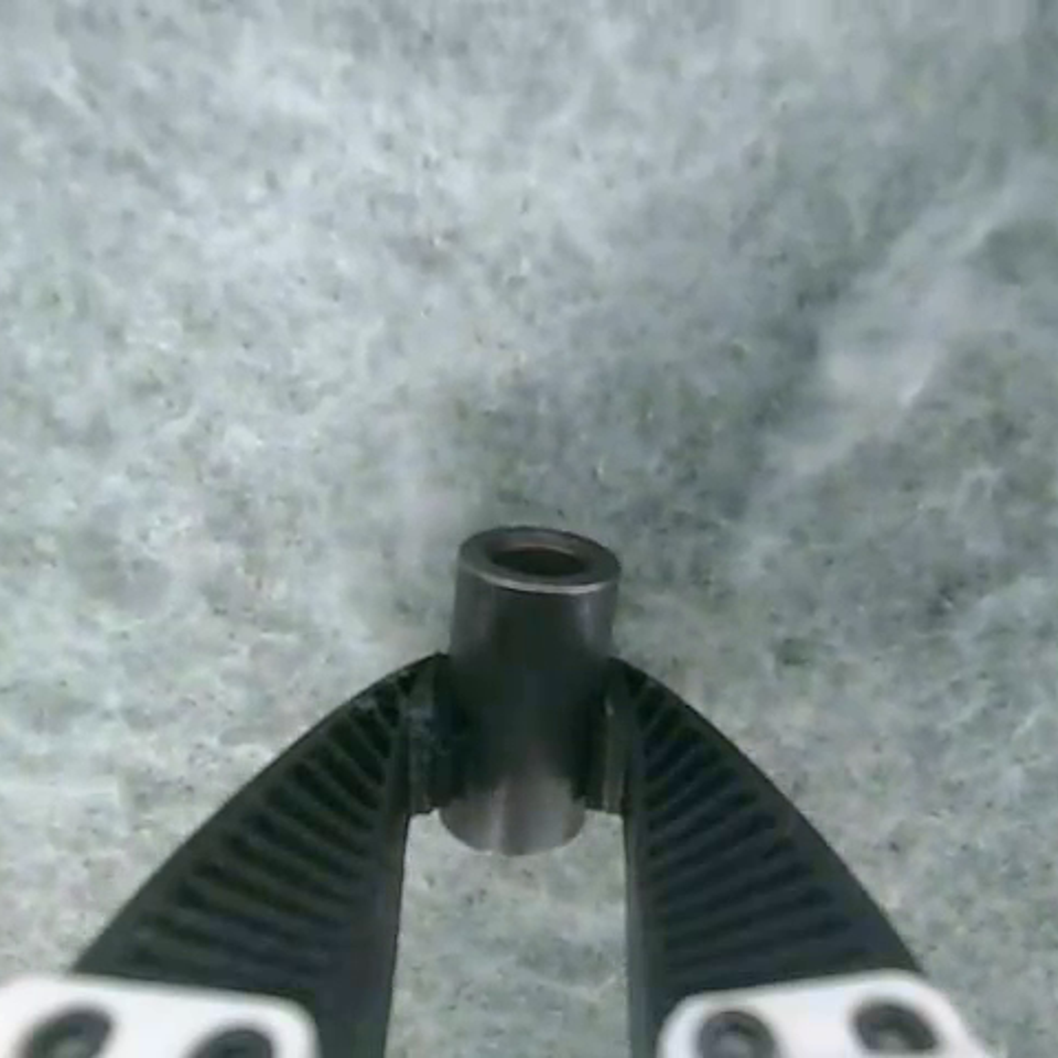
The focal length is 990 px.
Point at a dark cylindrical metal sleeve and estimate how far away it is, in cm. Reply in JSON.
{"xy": [534, 589], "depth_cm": 10.8}
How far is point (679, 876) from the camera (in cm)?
9.1
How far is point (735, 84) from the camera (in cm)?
11.0
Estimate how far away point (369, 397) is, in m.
0.121
